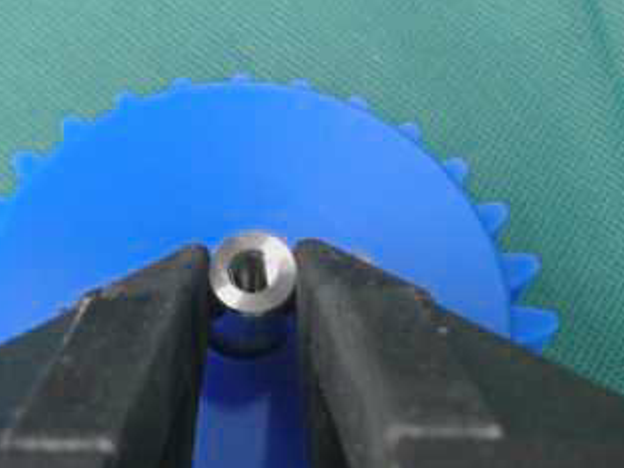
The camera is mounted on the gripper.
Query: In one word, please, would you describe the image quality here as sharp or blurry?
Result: Blurry
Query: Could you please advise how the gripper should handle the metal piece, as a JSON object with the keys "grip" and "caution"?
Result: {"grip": "Hold it by its sides between both fingers, keeping it upright", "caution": "Close gently so the round piece doesn't slip or tilt"}
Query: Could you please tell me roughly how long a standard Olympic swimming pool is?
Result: 50 metres
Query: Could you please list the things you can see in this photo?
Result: I can see two dark gripper fingers, a small silver metal cylinder with a hole in its end, a round blue part with a toothed edge, and a green textured surface.
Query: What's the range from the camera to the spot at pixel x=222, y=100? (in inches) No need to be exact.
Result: I'd say 7 inches.
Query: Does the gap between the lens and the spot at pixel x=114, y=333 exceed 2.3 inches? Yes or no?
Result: Yes
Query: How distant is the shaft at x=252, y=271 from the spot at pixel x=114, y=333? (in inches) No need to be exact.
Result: About 2 inches, straight-line.
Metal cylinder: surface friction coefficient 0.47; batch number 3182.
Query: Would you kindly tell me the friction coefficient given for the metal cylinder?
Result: The friction coefficient given for the metal cylinder is 0.47.
